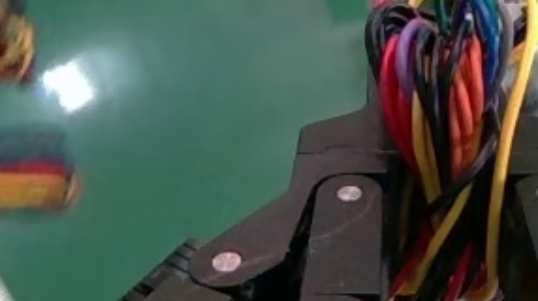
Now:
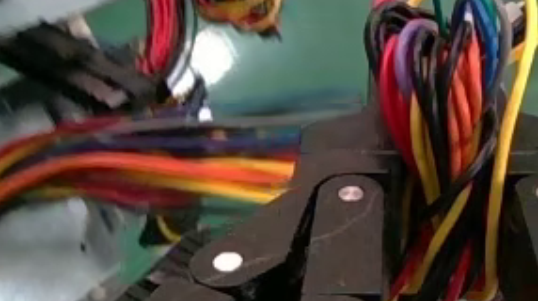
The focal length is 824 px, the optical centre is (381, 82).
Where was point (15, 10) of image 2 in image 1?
out of view
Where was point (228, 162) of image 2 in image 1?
out of view
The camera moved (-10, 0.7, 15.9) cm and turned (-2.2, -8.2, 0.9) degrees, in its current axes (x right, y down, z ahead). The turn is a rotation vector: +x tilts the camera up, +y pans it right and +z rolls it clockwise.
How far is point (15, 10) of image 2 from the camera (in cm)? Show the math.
Match in image 1: out of view, so can't triangulate
Estimated depth: about 28.1 cm
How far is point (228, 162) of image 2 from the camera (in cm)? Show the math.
Match in image 1: out of view, so can't triangulate
Estimated depth: about 24.8 cm
